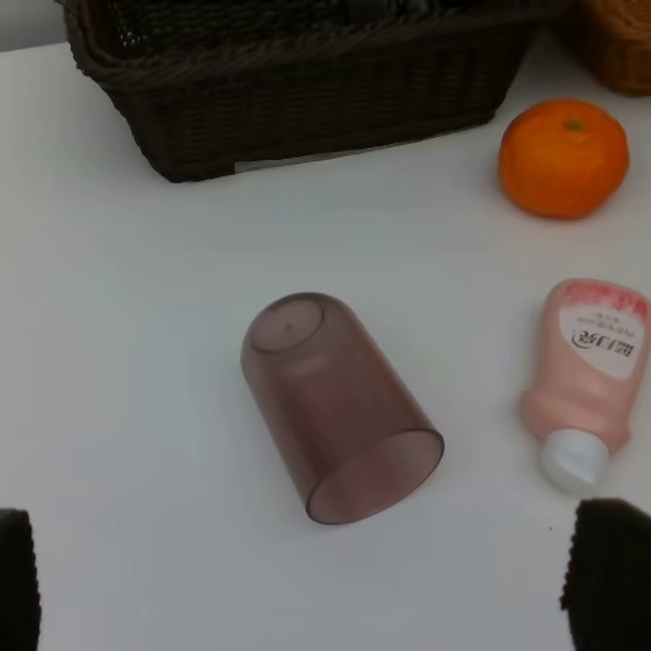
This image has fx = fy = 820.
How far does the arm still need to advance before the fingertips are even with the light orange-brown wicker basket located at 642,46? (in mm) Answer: 393 millimetres.
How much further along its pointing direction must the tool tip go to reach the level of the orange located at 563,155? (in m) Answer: 0.337 metres.
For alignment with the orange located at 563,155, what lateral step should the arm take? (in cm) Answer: Right 15.0 centimetres.
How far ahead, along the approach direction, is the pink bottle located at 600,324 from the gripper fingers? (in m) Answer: 0.243 metres.
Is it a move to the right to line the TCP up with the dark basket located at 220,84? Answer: No.
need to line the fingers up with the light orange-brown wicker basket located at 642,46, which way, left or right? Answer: Right.
